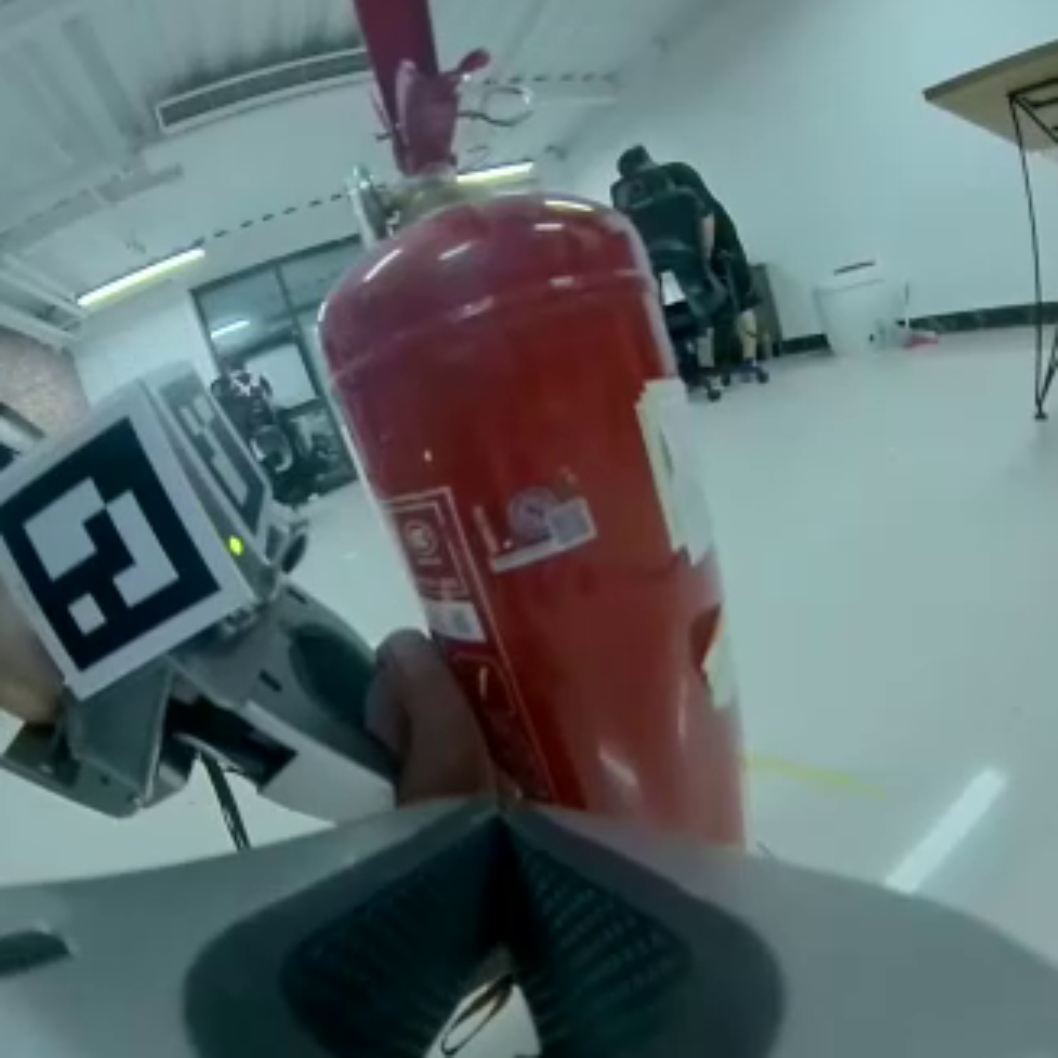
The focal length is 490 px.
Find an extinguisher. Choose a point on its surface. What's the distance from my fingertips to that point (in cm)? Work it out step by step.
Where the fingertips would meet: pixel (463, 772), depth: about 10.7 cm
Extinguisher: pixel (501, 365), depth: about 12.9 cm
Ahead = object depth - fingertip depth = 12.9 - 10.7 = 2.2 cm
Right of the fingertips: about 0.9 cm
Down from the fingertips: about -10.2 cm
Total distance = sqrt(ahead^2 + right^2 + down^2) = sqrt(2.2^2 + 0.9^2 + (-10.2)^2) = 10.5 cm
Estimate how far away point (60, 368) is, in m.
3.567
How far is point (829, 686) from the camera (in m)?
0.410
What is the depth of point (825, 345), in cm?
306.8
